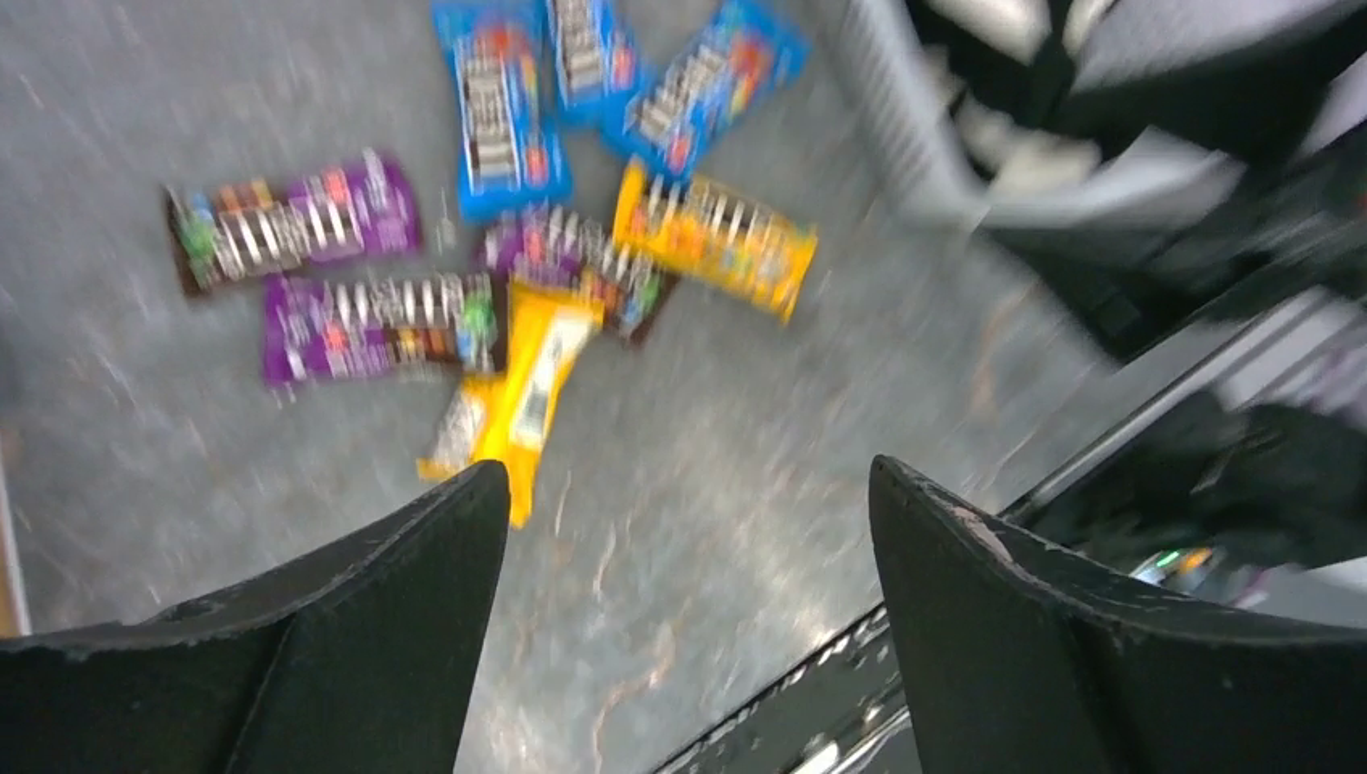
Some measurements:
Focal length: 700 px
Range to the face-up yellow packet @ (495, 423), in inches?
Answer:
15.0 in
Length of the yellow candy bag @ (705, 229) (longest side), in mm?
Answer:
121 mm
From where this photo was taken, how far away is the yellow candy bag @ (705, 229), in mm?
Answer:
417 mm
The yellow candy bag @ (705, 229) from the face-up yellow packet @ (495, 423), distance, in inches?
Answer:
6.5 in
